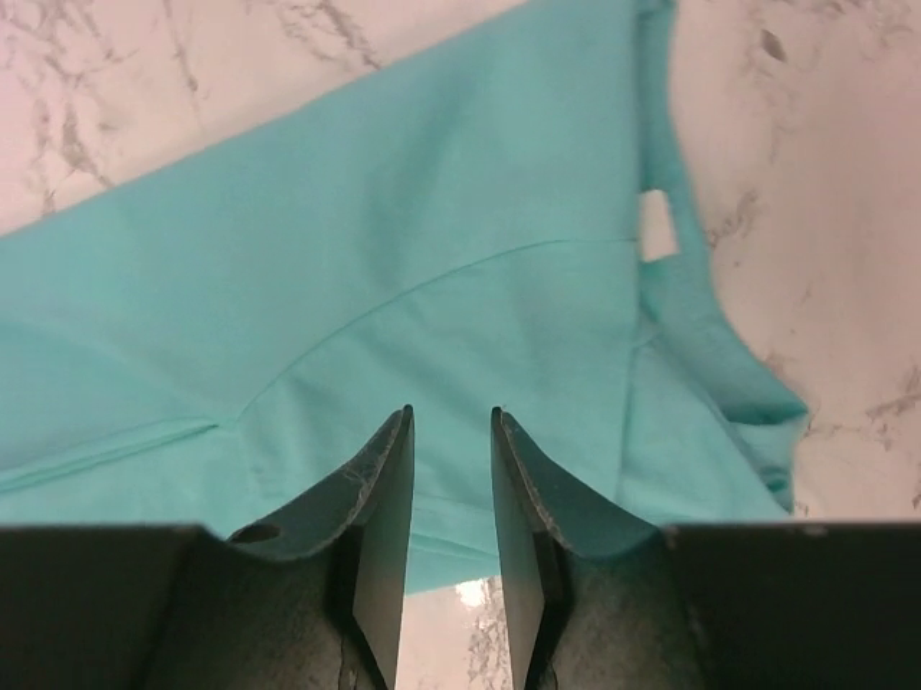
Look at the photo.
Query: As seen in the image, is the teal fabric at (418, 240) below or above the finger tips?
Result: above
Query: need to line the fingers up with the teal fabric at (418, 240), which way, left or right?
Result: left
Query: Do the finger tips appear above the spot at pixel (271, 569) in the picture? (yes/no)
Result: yes
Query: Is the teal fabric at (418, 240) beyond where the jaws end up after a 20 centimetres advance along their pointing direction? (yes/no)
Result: no
